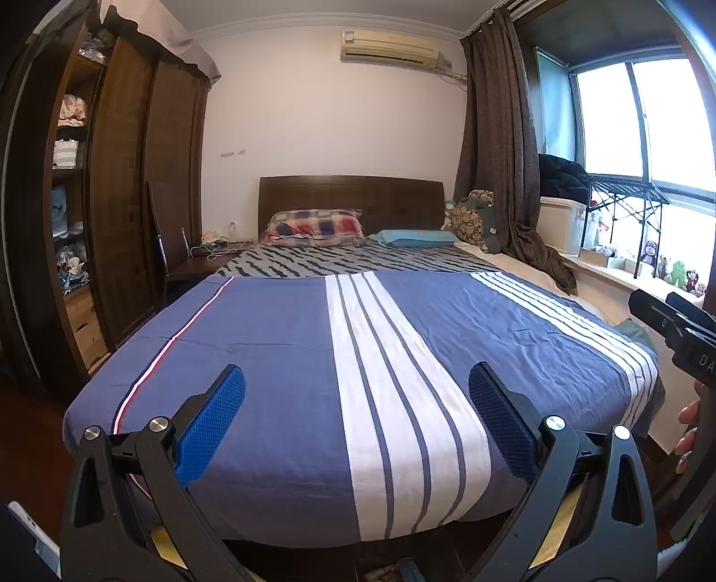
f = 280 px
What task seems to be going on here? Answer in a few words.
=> Making the bed
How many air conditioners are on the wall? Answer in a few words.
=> Just one
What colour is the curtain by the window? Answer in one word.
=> Brown
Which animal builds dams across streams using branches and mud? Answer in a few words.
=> The beaver
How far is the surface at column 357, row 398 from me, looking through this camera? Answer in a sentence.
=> Along the camera's viewing axis, the surface at column 357, row 398 is 0.42 m out.
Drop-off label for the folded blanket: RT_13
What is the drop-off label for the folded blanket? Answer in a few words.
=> RT_13
